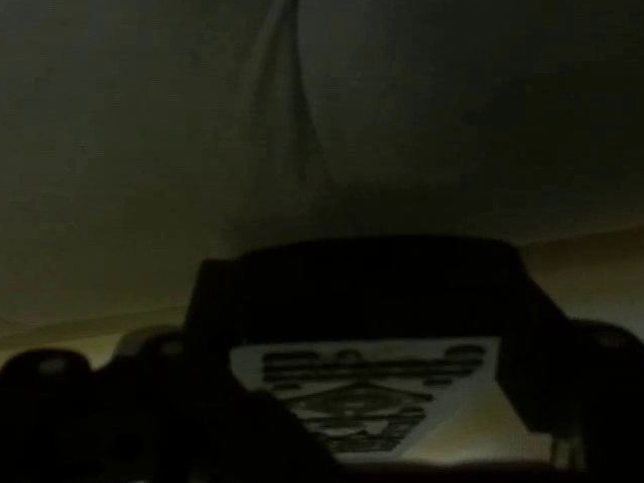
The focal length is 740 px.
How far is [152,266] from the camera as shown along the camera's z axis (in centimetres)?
23.4

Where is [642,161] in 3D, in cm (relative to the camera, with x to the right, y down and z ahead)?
(6.9, -1.8, 17.2)

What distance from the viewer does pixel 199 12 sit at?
20.2 cm

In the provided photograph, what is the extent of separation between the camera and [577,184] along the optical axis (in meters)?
0.180

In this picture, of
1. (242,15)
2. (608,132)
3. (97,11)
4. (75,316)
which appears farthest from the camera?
(75,316)

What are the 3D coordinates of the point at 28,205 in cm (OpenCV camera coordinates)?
(-9.8, -1.2, 23.8)

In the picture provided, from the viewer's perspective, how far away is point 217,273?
0.500ft

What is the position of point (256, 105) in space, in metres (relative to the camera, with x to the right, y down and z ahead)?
(-0.017, -0.036, 0.194)

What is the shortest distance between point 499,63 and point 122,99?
0.109 metres

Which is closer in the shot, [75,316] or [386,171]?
[386,171]

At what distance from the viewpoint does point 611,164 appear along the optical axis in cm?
17.4

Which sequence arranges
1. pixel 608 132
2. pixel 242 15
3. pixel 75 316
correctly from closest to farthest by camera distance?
pixel 608 132 < pixel 242 15 < pixel 75 316

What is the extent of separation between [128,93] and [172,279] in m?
0.062

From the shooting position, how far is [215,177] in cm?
20.7

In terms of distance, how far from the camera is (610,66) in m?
0.163

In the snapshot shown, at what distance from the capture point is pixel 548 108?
169 millimetres

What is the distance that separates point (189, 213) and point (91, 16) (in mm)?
70

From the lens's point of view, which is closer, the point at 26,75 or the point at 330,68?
the point at 330,68

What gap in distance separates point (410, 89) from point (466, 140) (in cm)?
1.7

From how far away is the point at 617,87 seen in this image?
164mm

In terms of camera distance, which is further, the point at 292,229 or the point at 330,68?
the point at 292,229

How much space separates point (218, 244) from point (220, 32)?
62 mm

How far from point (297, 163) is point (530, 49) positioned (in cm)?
6.3
